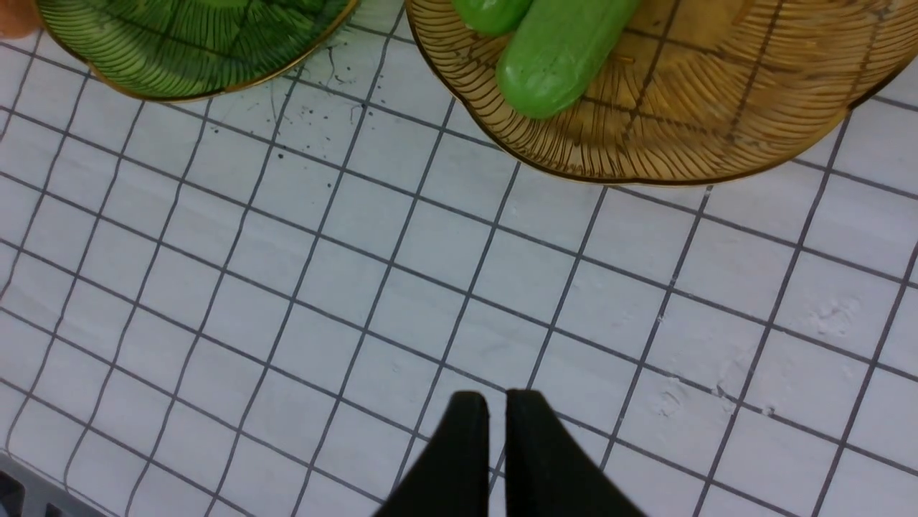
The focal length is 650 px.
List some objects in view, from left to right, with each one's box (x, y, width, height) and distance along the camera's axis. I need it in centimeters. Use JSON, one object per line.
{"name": "green glass plate", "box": [36, 0, 323, 101], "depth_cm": 40.7}
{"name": "amber glass plate", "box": [406, 0, 512, 185], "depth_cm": 33.9}
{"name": "green cucumber", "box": [496, 0, 144, 119], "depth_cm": 31.1}

